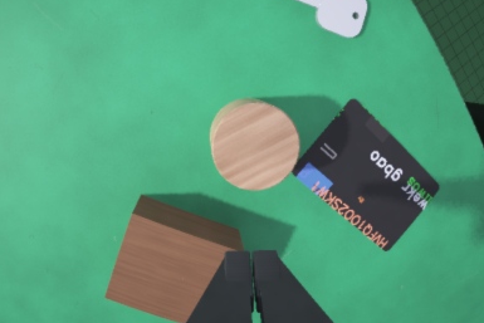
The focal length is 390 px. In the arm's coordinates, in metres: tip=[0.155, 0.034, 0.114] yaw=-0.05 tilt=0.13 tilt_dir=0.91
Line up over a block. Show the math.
Block: at (169, 259)
Going straight down, the gripper lands at: (233, 197)
Gap right in the image ≈ -0.035 m
Gap up in the image ≈ -0.022 m
Image right, in the arm's axes = (cos(yaw), sin(yaw)) = (cos(-0.05), sin(-0.05)) = (0.999, -0.050)
Image up, in the arm's axes = (-sin(yaw), cos(yaw)) = (0.050, 0.999)
Move = gap right × image right + gap up × image up = -0.035 × (0.999, -0.050) + (-0.022) × (0.050, 0.999) = (-0.036, -0.020) m
New position = tip + move = (0.155, 0.034) + (-0.036, -0.020) = (0.119, 0.014) m
Distance to move = √((-0.036)² + (-0.020)²) = 0.041 m
Already lined up (within 0.02 m)? 0.041 ≥ 0.02, so no
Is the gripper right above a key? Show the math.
Key: at (331, 6)
Going straight down, the gripper lands at: (233, 197)
Gap right in the image ≈ 0.052 m
Gap up in the image ≈ 0.102 m
Image right, in the arm's axes = (cos(yaw), sin(yaw)) = (cos(-0.05), sin(-0.05)) = (0.999, -0.050)
Image up, in the arm's axes = (-sin(yaw), cos(yaw)) = (0.050, 0.999)
Move = gap right × image right + gap up × image up = 0.052 × (0.999, -0.050) + 0.102 × (0.050, 0.999) = (0.057, 0.099) m
New position = tip + move = (0.155, 0.034) + (0.057, 0.099) = (0.212, 0.133) m
Distance to move = √(0.057² + 0.099²) = 0.114 m
Lined up (within 0.02 m)? 0.114 ≥ 0.02, so no
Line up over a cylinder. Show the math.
Cylinder: at (254, 143)
Going straight down, the gripper lands at: (233, 197)
Gap right in the image ≈ 0.006 m
Gap up in the image ≈ 0.035 m
Image right, in the arm's axes = (cos(yaw), sin(yaw)) = (cos(-0.05), sin(-0.05)) = (0.999, -0.050)
Image up, in the arm's axes = (-sin(yaw), cos(yaw)) = (0.050, 0.999)
Move = gap right × image right + gap up × image up = 0.006 × (0.999, -0.050) + 0.035 × (0.050, 0.999) = (0.008, 0.035) m
New position = tip + move = (0.155, 0.034) + (0.008, 0.035) = (0.163, 0.069) m
Distance to move = √(0.008² + 0.035²) = 0.036 m
Already lined up (within 0.02 m)? 0.036 ≥ 0.02, so no
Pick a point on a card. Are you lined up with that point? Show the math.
Card: at (366, 175)
Going straight down, the gripper lands at: (233, 197)
Gap right in the image ≈ 0.076 m
Gap up in the image ≈ 0.009 m
Image right, in the arm's axes = (cos(yaw), sin(yaw)) = (cos(-0.05), sin(-0.05)) = (0.999, -0.050)
Image up, in the arm's axes = (-sin(yaw), cos(yaw)) = (0.050, 0.999)
Move = gap right × image right + gap up × image up = 0.076 × (0.999, -0.050) + 0.009 × (0.050, 0.999) = (0.076, 0.005) m
New position = tip + move = (0.155, 0.034) + (0.076, 0.005) = (0.231, 0.039) m
Distance to move = √(0.076² + 0.005²) = 0.076 m
Lined up (within 0.02 m)? 0.076 ≥ 0.02, so no
